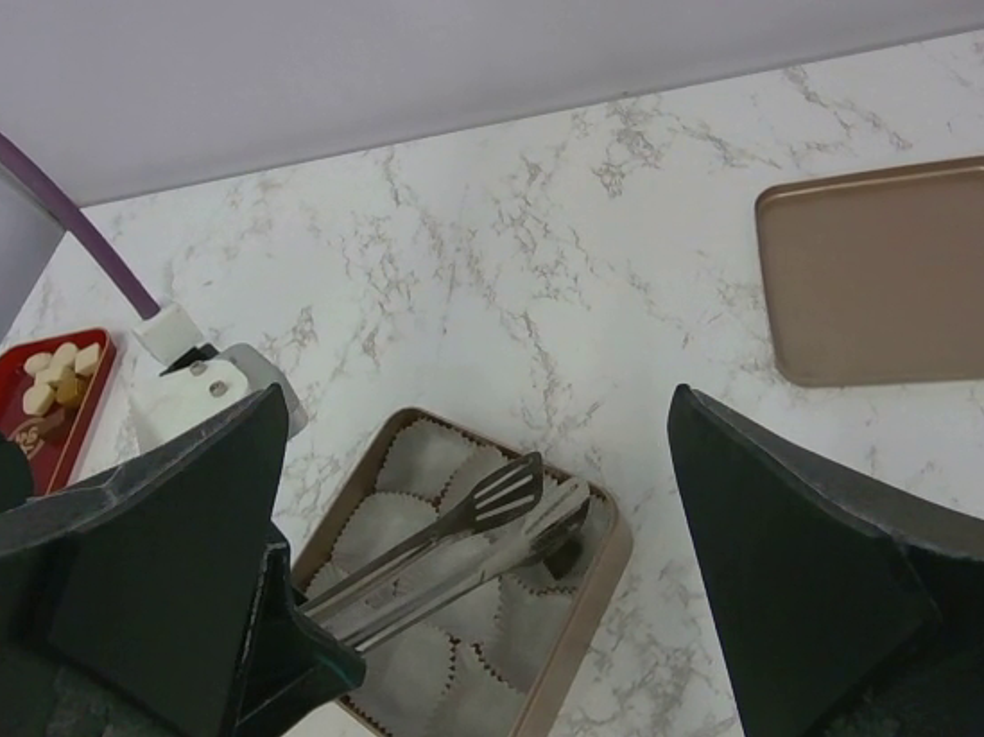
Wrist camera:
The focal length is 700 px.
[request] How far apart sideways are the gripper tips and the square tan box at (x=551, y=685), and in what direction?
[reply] Right: 0.041m.
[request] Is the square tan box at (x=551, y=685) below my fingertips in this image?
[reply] Yes.
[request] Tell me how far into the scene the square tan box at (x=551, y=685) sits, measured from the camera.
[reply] About 0.392m.
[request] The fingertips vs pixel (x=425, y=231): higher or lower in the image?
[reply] Lower.
